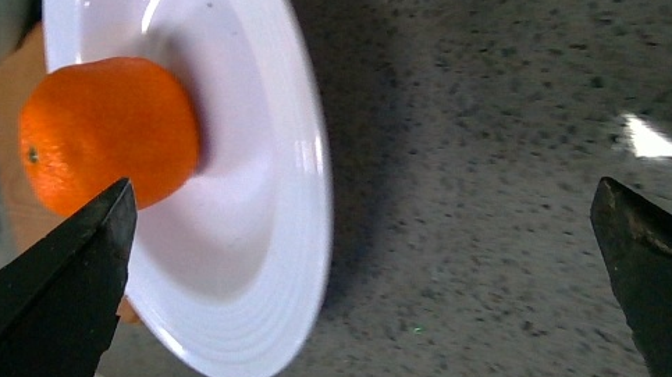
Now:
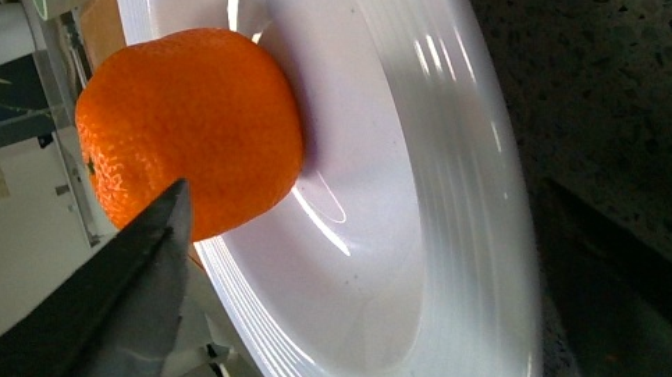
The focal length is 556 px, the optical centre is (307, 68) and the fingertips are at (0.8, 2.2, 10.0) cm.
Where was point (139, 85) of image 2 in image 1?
[80, 87]
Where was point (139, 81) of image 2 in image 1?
[79, 85]
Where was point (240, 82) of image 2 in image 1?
[153, 90]
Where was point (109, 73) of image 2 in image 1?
[53, 82]
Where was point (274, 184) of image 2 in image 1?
[177, 165]
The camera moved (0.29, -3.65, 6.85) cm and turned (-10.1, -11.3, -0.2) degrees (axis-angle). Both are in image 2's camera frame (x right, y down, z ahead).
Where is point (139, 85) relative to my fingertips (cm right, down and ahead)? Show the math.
In image 1: (80, 87)
Lens distortion: small
With the camera's turn undone = (80, 87) rotated by (10.1, 11.3, 0.2) degrees = (199, -11)
Parallax in y = -11 − 85 = -96 px
Pixels from centre = -11 − 68 = -79 px
Depth = (focal length × move down − pixels from centre × move ahead) / parallax = (556 × (-3.65) − (-79) × 6.85) / (-96) = (-2029.4 − (-541.15)) / (-96) = -1488.25 / (-96) = 15.5 cm
Right of the camera = (x − centre x) × depth / focal length = (139 − 307) × 15.5 / 556 = -4.7 cm
Down from the camera = (y − centre y) × depth / focal length = (85 − 68) × 15.5 / 556 = 0.5 cm
From the fingertips = (right, down, depth) − fingertips = (-4.7, 0.5, 15.5) − (0.8, 2.2, 10.0) = (-5.5, -1.7, 5.5) cm
Would closing now pinch that exact spot? no
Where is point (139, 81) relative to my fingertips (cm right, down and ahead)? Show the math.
In image 1: (79, 85)
Lens distortion: small
With the camera's turn undone = (79, 85) rotated by (10.1, 11.3, 0.2) degrees = (198, -13)
Parallax in y = -13 − 81 = -94 px
Pixels from centre = -13 − 68 = -81 px
Depth = (focal length × move down − pixels from centre × move ahead) / parallax = (556 × (-3.65) − (-81) × 6.85) / (-94) = (-2029.4 − (-554.85)) / (-94) = -1474.55 / (-94) = 15.7 cm
Right of the camera = (x − centre x) × depth / focal length = (139 − 307) × 15.7 / 556 = -4.7 cm
Down from the camera = (y − centre y) × depth / focal length = (81 − 68) × 15.7 / 556 = 0.4 cm
From the fingertips = (right, down, depth) − fingertips = (-4.7, 0.4, 15.7) − (0.8, 2.2, 10.0) = (-5.5, -1.8, 5.7) cm
Would closing now pinch that exact spot? no
